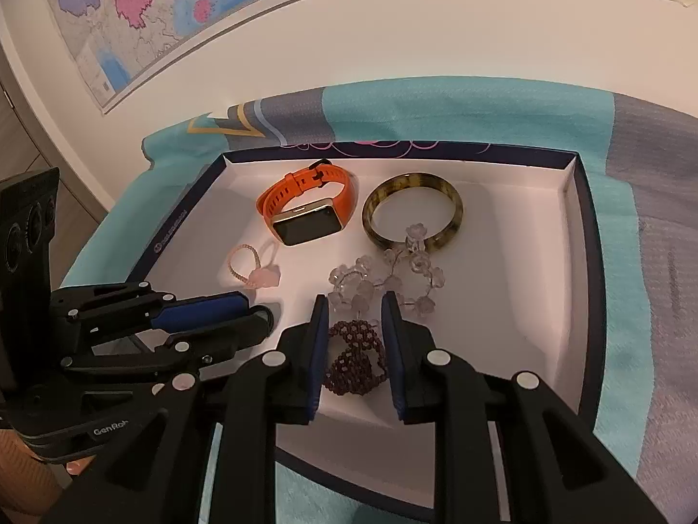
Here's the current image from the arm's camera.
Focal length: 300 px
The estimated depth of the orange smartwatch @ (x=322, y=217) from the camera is 18.1cm.
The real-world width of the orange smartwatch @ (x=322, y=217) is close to 6.1cm.
